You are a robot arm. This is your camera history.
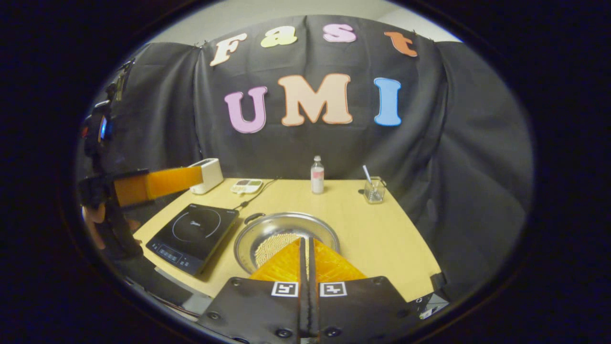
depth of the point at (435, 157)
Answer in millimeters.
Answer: About 666 mm.
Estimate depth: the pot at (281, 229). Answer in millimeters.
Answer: About 462 mm.
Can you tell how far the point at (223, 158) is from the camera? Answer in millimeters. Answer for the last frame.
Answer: About 904 mm.
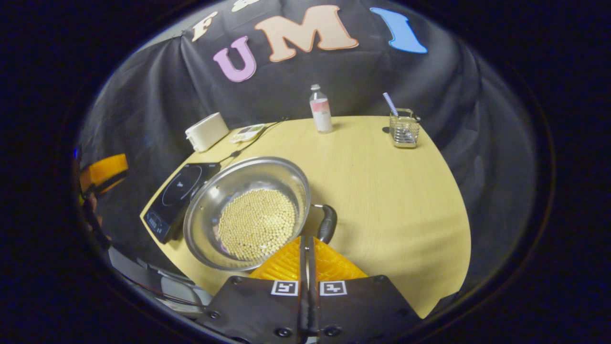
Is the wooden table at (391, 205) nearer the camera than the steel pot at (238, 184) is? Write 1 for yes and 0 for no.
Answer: 1
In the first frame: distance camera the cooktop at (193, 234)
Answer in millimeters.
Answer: About 366 mm.
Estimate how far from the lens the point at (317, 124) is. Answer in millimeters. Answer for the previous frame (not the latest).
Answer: About 735 mm.
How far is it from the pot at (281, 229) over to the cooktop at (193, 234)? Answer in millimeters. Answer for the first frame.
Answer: About 313 mm.
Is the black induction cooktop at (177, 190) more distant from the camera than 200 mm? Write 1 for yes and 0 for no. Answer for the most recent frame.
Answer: 1
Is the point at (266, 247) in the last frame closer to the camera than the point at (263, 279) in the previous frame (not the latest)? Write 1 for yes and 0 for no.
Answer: 0
